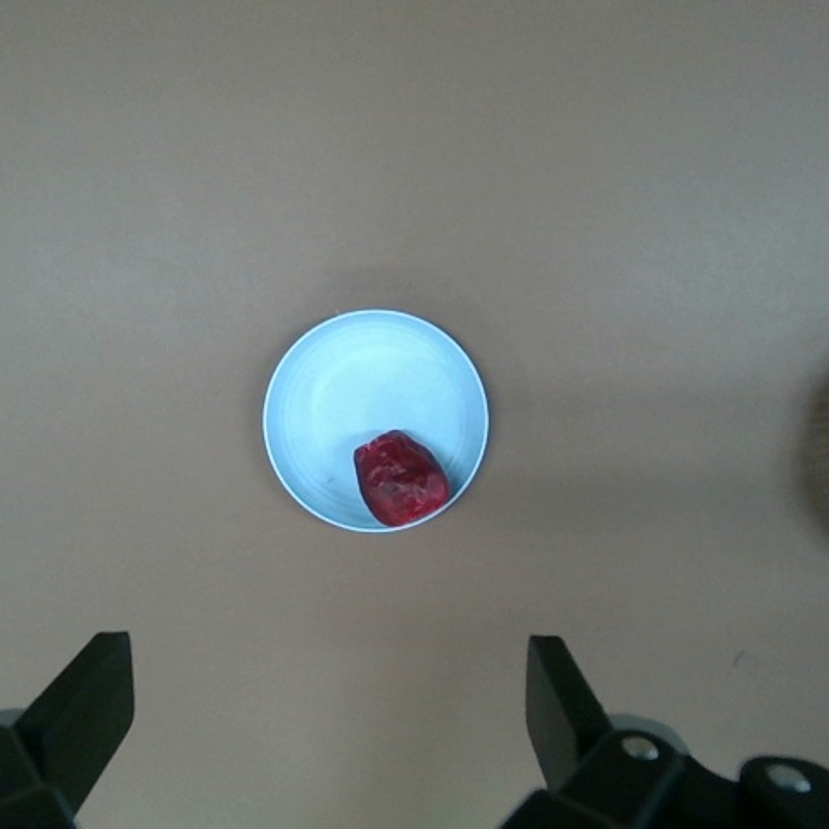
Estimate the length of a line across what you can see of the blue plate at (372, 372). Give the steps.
Physical size: about 19.9 cm
Edges: (263, 420), (487, 420)
Apparent size = 487 - 263 = 224 px
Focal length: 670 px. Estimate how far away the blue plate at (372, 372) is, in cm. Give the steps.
Distance = focal length * physical size / apparent size = 670 * 19.9 / 224 = 59.5 cm
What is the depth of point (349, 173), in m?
0.586
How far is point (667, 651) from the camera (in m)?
0.648
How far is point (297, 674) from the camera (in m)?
0.649
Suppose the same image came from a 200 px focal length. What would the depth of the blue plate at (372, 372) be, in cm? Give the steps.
Distance = focal length * physical size / apparent size = 200 * 19.9 / 224 = 17.8 cm
